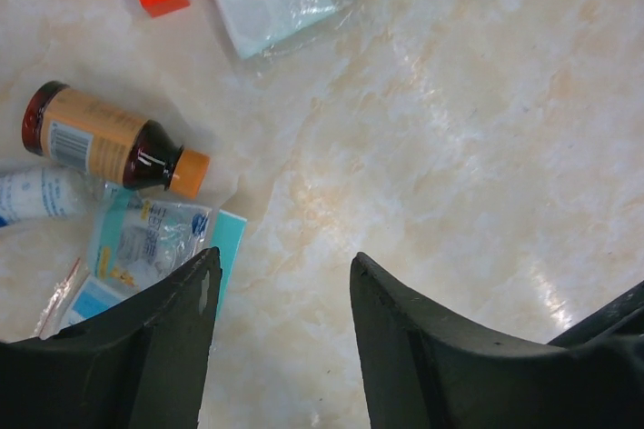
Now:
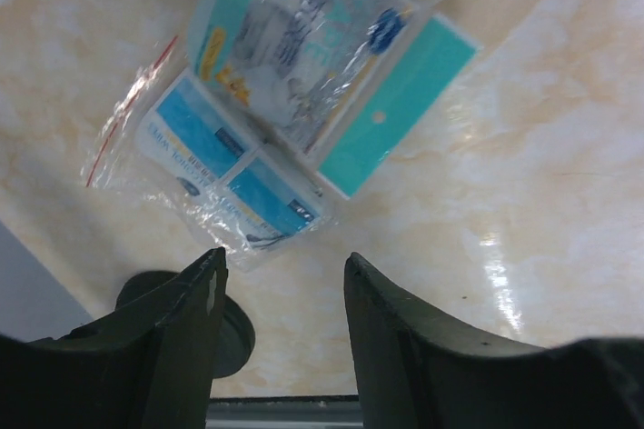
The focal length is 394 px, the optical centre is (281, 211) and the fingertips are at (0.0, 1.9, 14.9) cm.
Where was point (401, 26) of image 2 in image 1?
[206, 220]
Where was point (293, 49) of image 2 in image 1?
[152, 246]
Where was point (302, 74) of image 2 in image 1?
[161, 259]
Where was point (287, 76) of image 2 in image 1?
[153, 262]
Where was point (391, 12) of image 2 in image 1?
[198, 215]
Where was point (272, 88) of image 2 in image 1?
[146, 271]
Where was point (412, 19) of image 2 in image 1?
[210, 215]
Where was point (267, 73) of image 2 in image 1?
[141, 263]
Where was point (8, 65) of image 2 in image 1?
out of view
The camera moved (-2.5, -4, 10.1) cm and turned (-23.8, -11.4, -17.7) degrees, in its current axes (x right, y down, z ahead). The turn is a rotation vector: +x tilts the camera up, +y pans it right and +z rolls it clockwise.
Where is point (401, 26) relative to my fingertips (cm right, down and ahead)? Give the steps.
Match in image 1: (206, 220)
Lens distortion: small
Without the rotation = (206, 220) rotated by (23.8, 11.4, 17.7) degrees = (310, 38)
Shift in x = 310 - 401 = -91 px
Pixels from centre = 310 - 281 = 29 px
Depth = (focal length × move right - pixels from centre × move ahead) / shift = (394 × (-2.5) - 29 × 10.1) / (-91) = (-985 - 292.9) / (-91) = -1277.9 / (-91) = 14.0 cm
Right of the camera = (x - centre x) × depth / focal length = (401 - 281) × 14.0 / 394 = 4.3 cm
Down from the camera = (y - centre y) × depth / focal length = (26 - 211) × 14.0 / 394 = -6.6 cm
From the fingertips = (right, down, depth) - fingertips = (4.3, -6.6, 14.0) - (0.0, 1.9, 14.9) = (4.3, -8.5, -0.9) cm
If I closed now, would that point be between the fingertips? no
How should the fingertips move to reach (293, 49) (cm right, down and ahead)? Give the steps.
Match in image 1: (152, 246)
Lens distortion: small
Without the rotation = (152, 246) rotated by (23.8, 11.4, 17.7) degrees = (250, 51)
Shift in x = 250 - 293 = -43 px
Pixels from centre = 250 - 281 = -31 px
Depth = (focal length × move right - pixels from centre × move ahead) / shift = (394 × (-2.5) - (-31) × 10.1) / (-43) = (-985 - (-313.1)) / (-43) = -671.9 / (-43) = 15.6 cm
Right of the camera = (x - centre x) × depth / focal length = (293 - 281) × 15.6 / 394 = 0.5 cm
Down from the camera = (y - centre y) × depth / focal length = (49 - 211) × 15.6 / 394 = -6.4 cm
From the fingertips = (right, down, depth) - fingertips = (0.5, -6.4, 15.6) - (0.0, 1.9, 14.9) = (0.5, -8.3, 0.7) cm
If I closed now, would that point be between the fingertips? no
